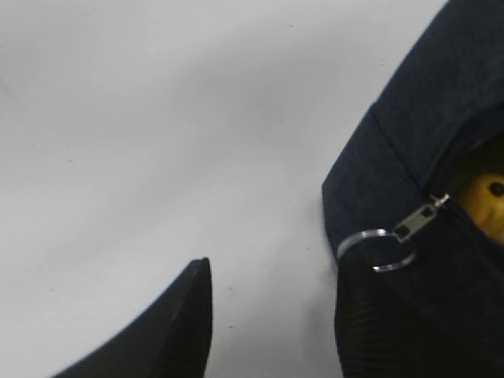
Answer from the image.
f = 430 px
how far left right up down to get on the lunch bag at (491, 294)
Answer:
Right 66 millimeters; down 10 millimeters.
How far in the gripper's pointing direction does the lunch bag at (491, 294) lie beyond the fingertips?
Answer:
9 millimeters.
